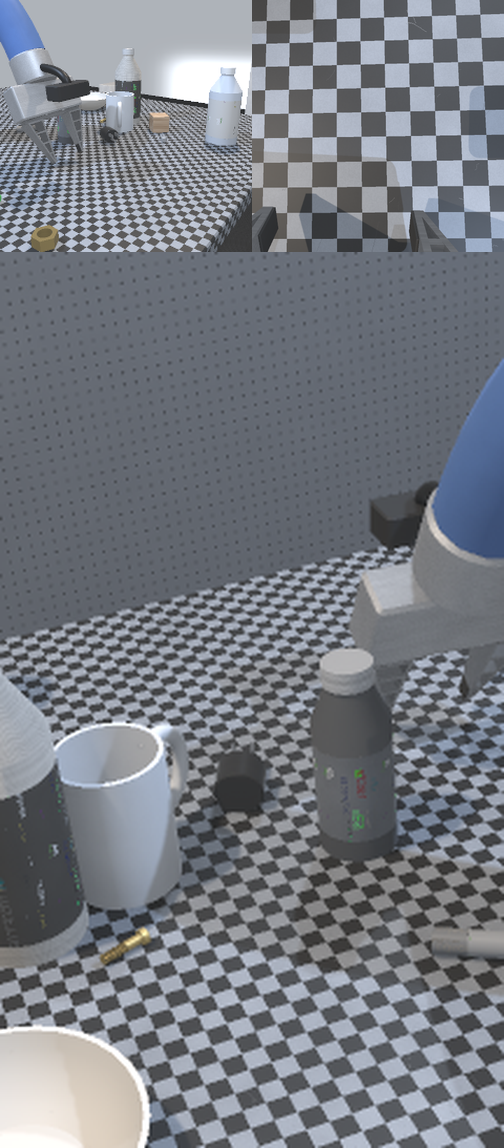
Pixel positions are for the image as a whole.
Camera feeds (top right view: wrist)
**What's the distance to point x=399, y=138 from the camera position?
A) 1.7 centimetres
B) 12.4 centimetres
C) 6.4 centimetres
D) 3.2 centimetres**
B)

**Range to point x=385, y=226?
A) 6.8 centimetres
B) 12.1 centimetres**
B)

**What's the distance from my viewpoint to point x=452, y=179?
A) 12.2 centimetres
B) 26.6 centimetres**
A)

